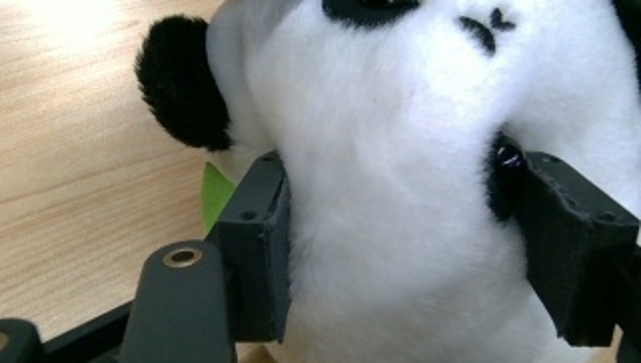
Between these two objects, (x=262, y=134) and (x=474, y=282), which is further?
(x=262, y=134)

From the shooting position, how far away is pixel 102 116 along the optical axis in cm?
17.3

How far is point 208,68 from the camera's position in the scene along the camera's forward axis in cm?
10.0

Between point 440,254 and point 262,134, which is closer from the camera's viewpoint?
point 440,254

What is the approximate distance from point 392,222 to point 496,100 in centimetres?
2.8

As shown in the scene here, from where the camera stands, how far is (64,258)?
14.1cm

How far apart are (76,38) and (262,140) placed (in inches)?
5.59

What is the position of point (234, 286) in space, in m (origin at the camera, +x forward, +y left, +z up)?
(0.071, 0.014, -0.017)

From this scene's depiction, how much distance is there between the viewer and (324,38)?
80 mm

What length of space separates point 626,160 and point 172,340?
90 mm

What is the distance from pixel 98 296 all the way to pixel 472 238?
11.4 cm

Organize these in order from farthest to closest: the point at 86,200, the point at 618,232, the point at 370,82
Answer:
the point at 86,200 > the point at 370,82 > the point at 618,232

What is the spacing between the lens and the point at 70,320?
13.1cm

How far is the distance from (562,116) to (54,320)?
0.141m

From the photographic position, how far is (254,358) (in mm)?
135

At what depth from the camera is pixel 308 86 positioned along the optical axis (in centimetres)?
7.9

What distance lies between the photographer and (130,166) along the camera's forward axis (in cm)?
16.3

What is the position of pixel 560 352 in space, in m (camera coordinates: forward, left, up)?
(0.087, -0.050, -0.036)

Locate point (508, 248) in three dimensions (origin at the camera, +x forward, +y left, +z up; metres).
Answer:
(0.075, -0.034, -0.012)

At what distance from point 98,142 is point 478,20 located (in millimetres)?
141

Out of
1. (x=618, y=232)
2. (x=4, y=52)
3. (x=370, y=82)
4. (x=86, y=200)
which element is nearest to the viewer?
(x=618, y=232)

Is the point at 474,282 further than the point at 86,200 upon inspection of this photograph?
No

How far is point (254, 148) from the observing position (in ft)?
0.328
